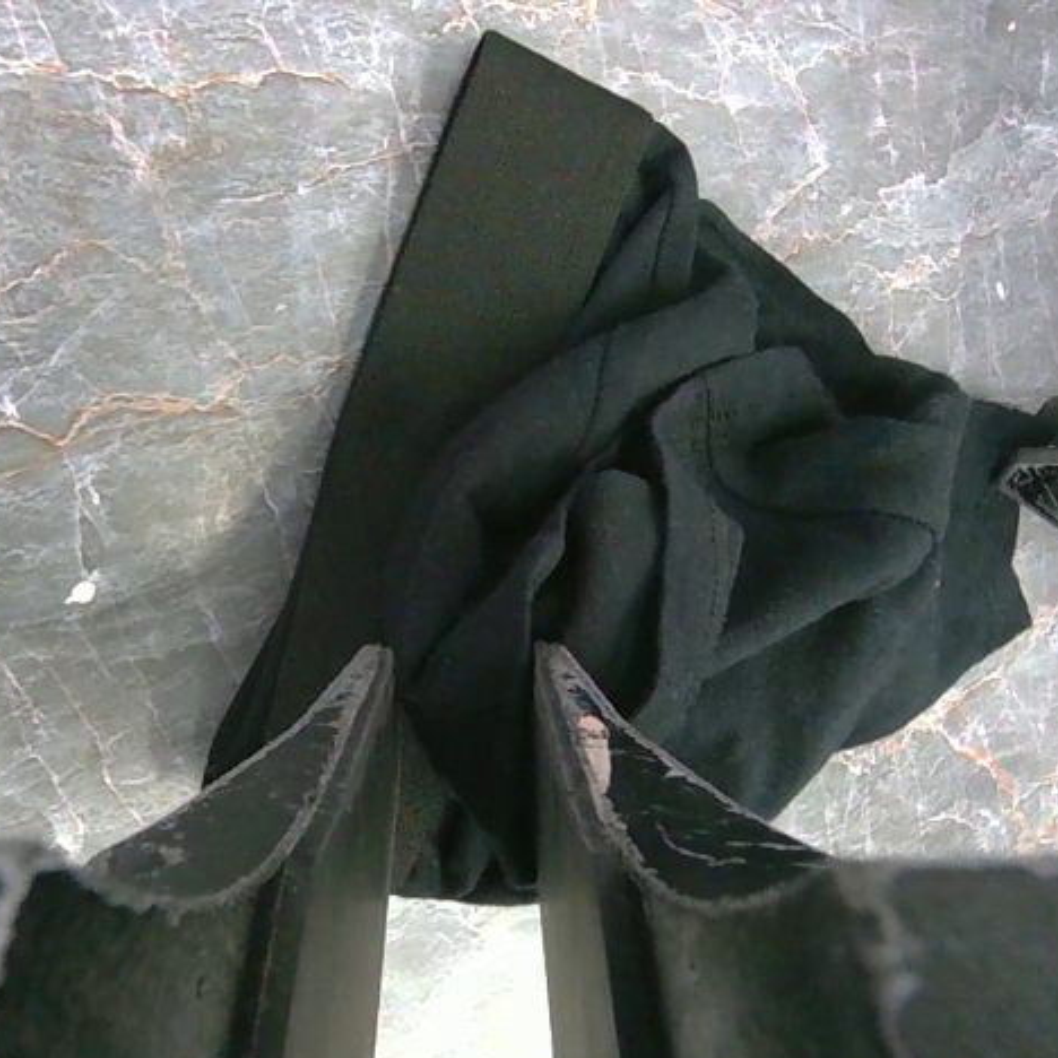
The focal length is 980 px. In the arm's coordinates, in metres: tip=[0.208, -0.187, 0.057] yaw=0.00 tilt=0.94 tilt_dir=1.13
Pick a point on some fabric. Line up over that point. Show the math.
Fabric: pixel (715, 509)
Going straight down, the gripper lands at: (348, 631)
Error right in the picture ~ 0.062 m
Error up in the picture ~ 0.022 m
Picture right, in the arm's axes = (cos(yaw), sin(yaw)) = (cos(0.00), sin(0.00)) = (1.000, 0.000)
Picture up, in the arm's axes = (-sin(yaw), cos(yaw)) = (0.000, 1.000)
Move = error right * picture right + error up * picture up = 0.062 * (1.000, 0.000) + 0.022 * (0.000, 1.000) = (0.062, 0.022) m
Goal = tip + move = (0.208, -0.187) + (0.062, 0.022) = (0.270, -0.165) m
Distance to move = sqrt(0.062**2 + 0.022**2) = 0.066 m
Already lined up (within 0.02 m)? 0.066 >= 0.02, so no
